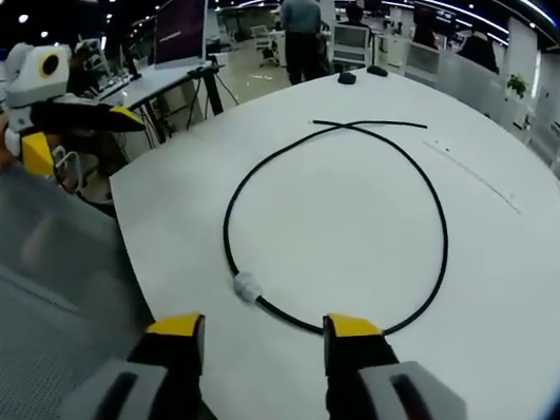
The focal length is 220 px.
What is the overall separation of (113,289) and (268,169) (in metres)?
0.30

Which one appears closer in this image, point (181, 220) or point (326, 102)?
point (181, 220)

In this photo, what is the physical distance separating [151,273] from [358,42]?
2688 mm

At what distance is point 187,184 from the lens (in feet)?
1.17

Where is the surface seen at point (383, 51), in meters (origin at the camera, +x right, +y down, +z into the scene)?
(2.325, -3.497, 3.567)

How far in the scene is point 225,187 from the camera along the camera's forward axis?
0.34 metres

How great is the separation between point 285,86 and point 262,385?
3288 mm

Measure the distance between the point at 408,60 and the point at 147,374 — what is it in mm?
2587

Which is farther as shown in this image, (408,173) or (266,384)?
(408,173)

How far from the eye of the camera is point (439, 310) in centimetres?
18.4

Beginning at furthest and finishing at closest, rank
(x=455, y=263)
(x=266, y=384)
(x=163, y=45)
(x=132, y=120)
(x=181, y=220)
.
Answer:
1. (x=163, y=45)
2. (x=181, y=220)
3. (x=455, y=263)
4. (x=132, y=120)
5. (x=266, y=384)

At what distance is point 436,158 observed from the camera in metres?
0.36

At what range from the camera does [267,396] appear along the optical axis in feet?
0.49

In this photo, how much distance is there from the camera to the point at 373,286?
0.22 meters

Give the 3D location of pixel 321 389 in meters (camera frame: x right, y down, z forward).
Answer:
(0.041, 0.163, 0.151)

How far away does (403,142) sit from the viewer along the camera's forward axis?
0.40 metres

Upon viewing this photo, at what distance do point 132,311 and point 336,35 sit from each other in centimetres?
280.9

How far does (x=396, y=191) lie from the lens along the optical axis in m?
0.31

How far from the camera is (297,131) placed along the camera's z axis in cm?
44.2

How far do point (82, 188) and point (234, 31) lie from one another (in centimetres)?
589.5

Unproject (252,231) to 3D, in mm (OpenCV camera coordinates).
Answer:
(-35, 27, 280)

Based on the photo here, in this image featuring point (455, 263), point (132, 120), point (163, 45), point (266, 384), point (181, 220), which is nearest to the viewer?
point (266, 384)

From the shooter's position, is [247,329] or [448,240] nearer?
[247,329]
